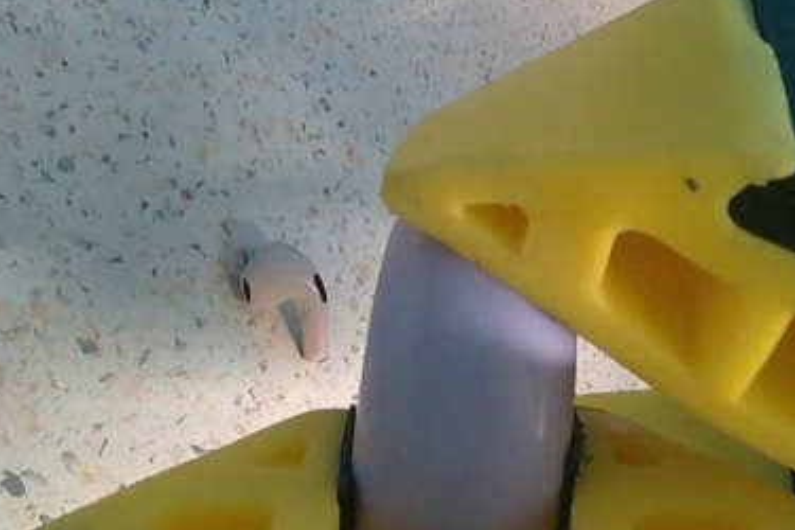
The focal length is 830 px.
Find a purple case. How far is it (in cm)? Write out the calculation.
Pixel: (463, 435)
Edge pixels: (354, 426), (566, 455)
Size in the image = √((566 − 354)² + (455 − 426)²) = 214 px
Actual size ≈ 1.9 cm
Distance from the camera = focal length × actual size / size in the image = 830 × 1.9 / 214 = 7.4 cm
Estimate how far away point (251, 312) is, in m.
0.190
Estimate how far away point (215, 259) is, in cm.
18.5
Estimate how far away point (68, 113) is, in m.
0.163
